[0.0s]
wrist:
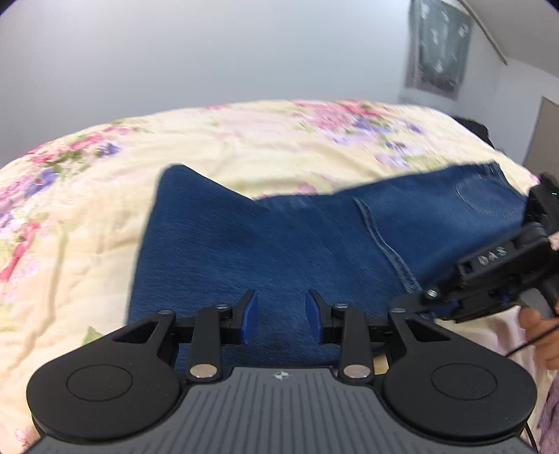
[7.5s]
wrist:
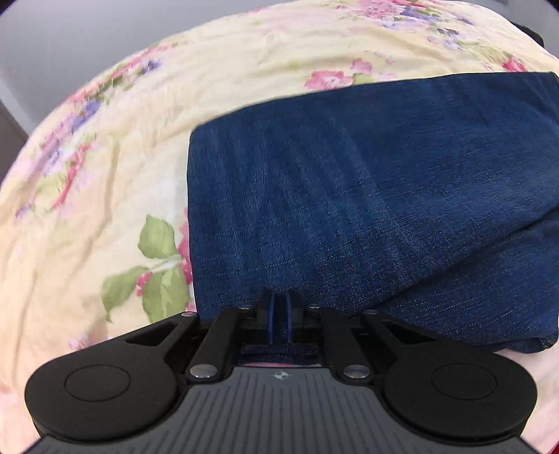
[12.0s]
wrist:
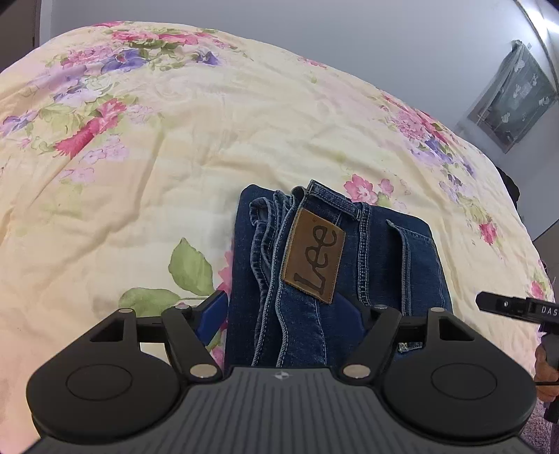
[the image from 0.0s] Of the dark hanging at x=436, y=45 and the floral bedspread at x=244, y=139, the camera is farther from the dark hanging.
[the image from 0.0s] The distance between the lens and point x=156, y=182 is 36 centimeters.
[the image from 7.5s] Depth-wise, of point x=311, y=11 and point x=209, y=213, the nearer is point x=209, y=213.
